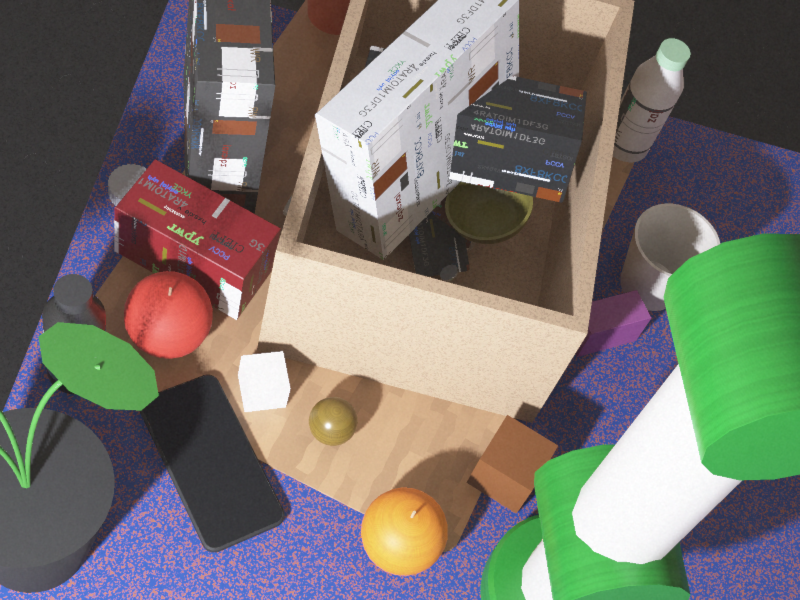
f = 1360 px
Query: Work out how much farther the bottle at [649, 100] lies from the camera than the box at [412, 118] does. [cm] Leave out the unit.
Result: 21.9
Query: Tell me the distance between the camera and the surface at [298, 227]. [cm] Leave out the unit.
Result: 110.3
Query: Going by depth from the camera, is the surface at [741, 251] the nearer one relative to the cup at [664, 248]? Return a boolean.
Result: True
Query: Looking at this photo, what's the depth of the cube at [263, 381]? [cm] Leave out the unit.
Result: 117.6
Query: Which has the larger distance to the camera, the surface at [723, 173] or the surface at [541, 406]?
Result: surface at [723, 173]
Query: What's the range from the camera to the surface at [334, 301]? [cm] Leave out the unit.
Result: 113.6
